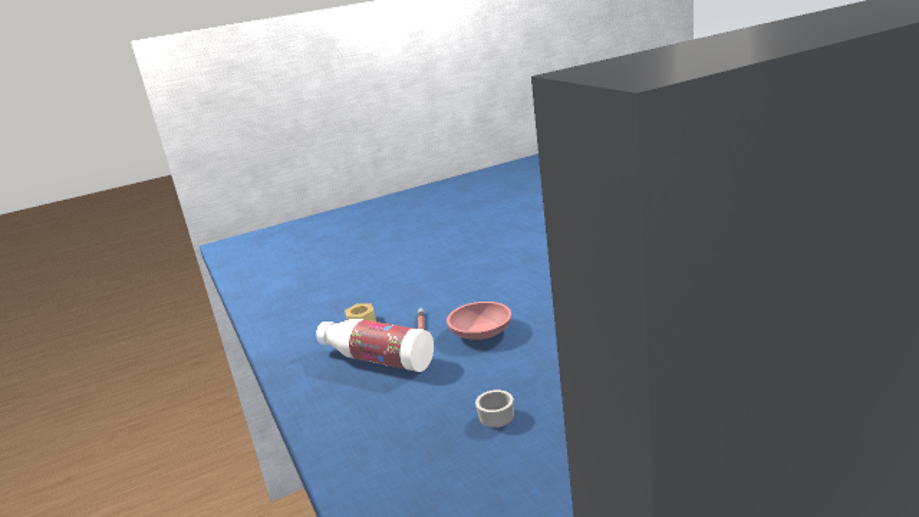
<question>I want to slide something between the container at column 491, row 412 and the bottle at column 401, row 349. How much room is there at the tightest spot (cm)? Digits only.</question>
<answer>11.2</answer>
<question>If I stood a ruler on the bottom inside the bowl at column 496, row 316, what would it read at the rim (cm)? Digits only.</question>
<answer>2.1</answer>
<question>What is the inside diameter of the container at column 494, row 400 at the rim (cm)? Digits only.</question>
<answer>3.3</answer>
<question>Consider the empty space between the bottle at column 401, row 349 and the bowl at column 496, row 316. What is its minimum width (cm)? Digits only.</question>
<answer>3.5</answer>
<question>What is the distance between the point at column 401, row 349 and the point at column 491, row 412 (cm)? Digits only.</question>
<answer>15.8</answer>
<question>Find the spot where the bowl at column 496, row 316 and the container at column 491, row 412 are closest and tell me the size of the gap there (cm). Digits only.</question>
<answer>12.5</answer>
